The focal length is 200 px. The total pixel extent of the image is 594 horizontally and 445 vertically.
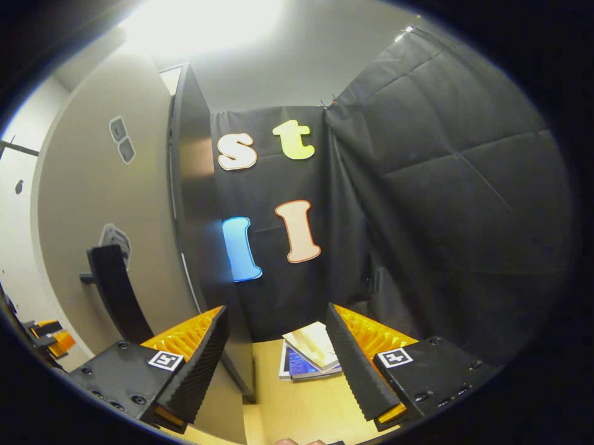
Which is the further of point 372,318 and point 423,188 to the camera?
point 372,318

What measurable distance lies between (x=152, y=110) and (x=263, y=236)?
0.682 meters

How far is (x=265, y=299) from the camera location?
2.466 feet

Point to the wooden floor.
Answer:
[305, 407]

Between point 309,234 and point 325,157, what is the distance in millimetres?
490

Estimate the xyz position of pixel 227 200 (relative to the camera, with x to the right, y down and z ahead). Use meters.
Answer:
(-0.295, -0.108, 0.801)

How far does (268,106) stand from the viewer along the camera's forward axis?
1.047 meters

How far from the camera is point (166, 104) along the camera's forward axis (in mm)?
247

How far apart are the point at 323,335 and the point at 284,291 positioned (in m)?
0.292

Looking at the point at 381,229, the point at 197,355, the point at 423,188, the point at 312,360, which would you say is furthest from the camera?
the point at 381,229

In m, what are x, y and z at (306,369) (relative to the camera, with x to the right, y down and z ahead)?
(0.045, 0.494, 0.430)

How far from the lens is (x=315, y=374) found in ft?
1.320

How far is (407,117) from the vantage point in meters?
0.514

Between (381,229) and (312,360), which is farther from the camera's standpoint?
(381,229)

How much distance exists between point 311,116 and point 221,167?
2.270ft

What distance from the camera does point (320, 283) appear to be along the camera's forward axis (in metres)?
0.891

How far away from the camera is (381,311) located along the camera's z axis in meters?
0.792

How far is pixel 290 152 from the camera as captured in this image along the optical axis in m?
0.977
